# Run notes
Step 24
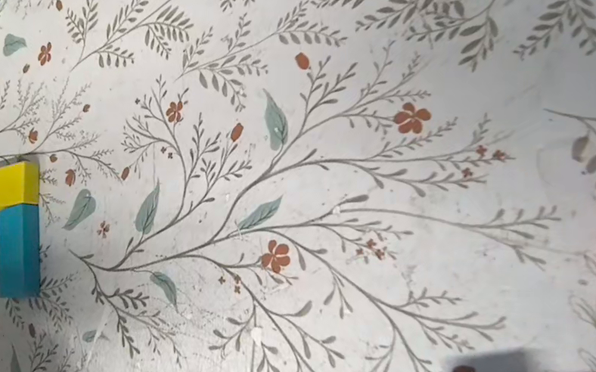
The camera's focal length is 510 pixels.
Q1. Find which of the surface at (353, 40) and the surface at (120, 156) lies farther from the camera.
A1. surface at (120, 156)

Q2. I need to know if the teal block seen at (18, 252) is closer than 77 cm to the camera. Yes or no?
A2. Yes.

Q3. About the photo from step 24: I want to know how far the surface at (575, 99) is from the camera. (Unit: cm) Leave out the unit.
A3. 22.1

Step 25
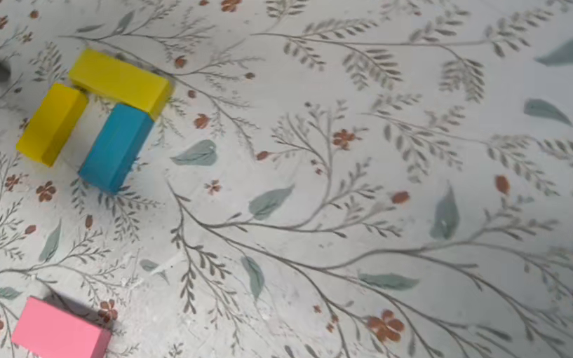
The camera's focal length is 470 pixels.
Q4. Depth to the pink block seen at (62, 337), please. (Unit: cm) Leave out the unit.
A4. 26.9

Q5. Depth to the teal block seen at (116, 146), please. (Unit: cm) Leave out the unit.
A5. 31.8

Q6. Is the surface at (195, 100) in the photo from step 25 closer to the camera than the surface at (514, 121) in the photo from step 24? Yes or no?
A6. No.

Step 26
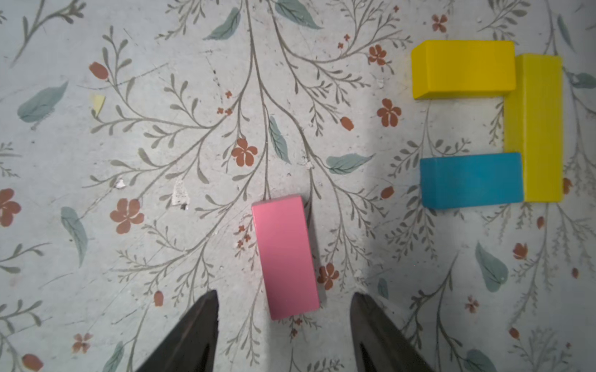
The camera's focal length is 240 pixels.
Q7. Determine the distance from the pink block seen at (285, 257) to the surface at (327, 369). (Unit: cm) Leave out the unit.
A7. 7.8

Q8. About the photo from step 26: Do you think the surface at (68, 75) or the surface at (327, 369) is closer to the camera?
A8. surface at (68, 75)

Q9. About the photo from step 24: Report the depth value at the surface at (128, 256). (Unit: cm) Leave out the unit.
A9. 30.5

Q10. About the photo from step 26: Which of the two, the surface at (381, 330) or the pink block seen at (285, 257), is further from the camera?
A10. pink block seen at (285, 257)

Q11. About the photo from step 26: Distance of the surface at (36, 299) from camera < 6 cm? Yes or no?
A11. No.

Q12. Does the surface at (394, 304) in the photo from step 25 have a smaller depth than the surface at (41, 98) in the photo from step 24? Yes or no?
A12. Yes.

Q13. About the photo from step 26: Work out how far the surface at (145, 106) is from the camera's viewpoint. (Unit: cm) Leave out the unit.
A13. 13.4

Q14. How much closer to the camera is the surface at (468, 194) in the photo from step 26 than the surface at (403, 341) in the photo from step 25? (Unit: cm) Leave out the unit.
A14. 11.6

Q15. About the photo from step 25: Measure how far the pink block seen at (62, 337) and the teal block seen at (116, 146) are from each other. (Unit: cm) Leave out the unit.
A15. 12.5

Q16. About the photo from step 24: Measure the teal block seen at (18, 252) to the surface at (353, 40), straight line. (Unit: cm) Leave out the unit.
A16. 25.7

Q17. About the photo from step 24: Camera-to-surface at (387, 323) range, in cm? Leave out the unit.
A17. 23.9

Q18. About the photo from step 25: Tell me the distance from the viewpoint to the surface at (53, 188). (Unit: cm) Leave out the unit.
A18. 32.8

